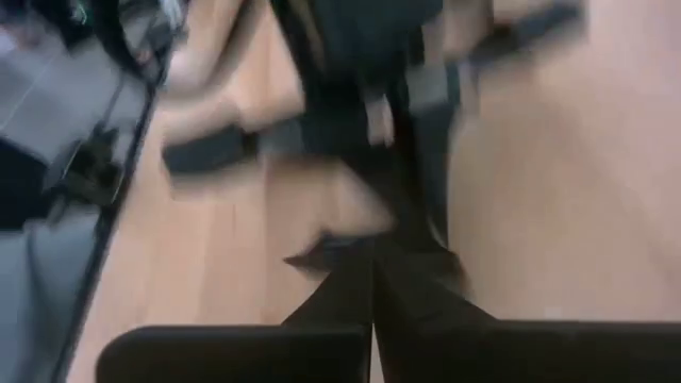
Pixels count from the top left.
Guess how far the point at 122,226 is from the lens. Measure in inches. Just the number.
10.9
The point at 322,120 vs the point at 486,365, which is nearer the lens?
point at 486,365
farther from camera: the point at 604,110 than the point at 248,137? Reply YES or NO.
YES
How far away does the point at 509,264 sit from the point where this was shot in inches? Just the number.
6.0
